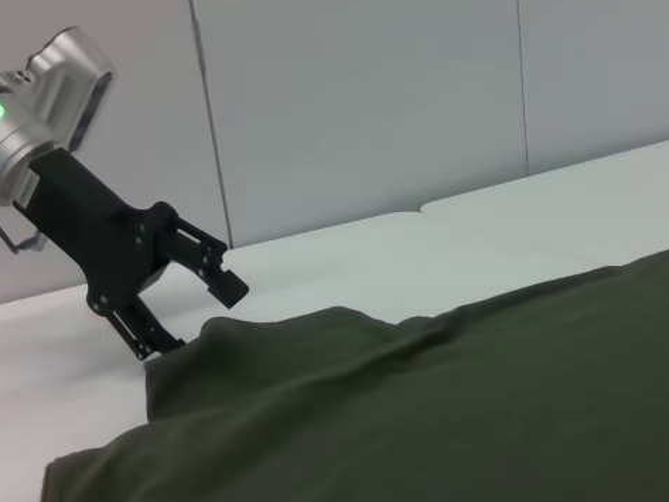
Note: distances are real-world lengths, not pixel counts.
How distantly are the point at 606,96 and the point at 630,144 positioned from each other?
80mm

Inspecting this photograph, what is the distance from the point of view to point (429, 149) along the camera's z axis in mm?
962

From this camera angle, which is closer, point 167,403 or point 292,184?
point 167,403

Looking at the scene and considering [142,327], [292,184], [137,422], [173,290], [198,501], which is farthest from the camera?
[292,184]

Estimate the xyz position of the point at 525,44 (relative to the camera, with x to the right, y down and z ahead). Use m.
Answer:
(0.225, -0.244, 0.992)

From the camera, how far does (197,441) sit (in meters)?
0.469

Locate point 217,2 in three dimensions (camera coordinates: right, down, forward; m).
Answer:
(-0.112, -0.238, 0.824)

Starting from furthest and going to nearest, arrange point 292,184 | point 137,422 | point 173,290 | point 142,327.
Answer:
point 292,184, point 173,290, point 142,327, point 137,422

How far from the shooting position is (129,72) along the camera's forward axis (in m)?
0.803

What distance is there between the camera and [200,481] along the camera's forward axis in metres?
0.435

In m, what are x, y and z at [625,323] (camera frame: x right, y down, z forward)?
(0.190, 0.047, 0.553)

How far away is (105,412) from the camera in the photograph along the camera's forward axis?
539 millimetres

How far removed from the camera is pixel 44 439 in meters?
0.516

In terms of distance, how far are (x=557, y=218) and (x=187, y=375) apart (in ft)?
1.390

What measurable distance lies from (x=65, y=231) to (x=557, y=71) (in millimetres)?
660

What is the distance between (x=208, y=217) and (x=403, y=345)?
36.9 centimetres

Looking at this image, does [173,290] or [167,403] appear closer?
[167,403]

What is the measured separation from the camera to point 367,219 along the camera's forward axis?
0.927 metres

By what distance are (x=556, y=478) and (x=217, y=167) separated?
544mm

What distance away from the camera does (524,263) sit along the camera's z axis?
2.323 ft

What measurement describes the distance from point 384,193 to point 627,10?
1.331 ft

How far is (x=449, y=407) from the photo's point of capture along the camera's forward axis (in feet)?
1.545

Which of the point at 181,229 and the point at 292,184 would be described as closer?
the point at 181,229
